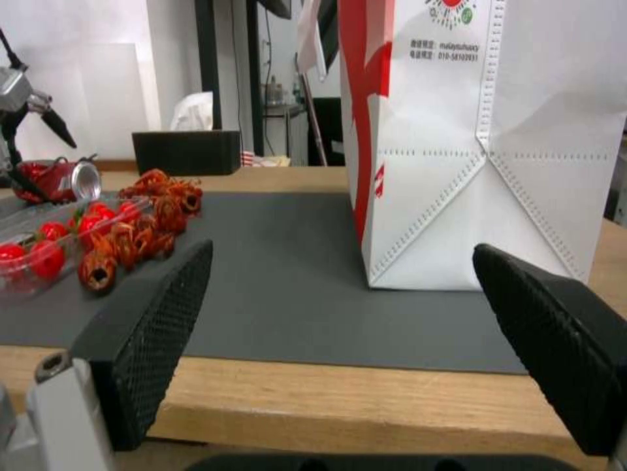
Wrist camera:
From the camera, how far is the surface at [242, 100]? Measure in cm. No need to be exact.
That's 125 cm.

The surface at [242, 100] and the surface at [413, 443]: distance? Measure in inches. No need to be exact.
Approximately 49 in.

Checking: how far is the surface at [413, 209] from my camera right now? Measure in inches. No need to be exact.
The camera is 10 in from the surface at [413, 209].

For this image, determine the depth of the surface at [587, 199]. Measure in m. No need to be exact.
The camera is 0.25 m from the surface at [587, 199].

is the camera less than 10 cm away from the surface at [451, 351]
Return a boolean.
false

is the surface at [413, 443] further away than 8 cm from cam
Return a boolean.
true

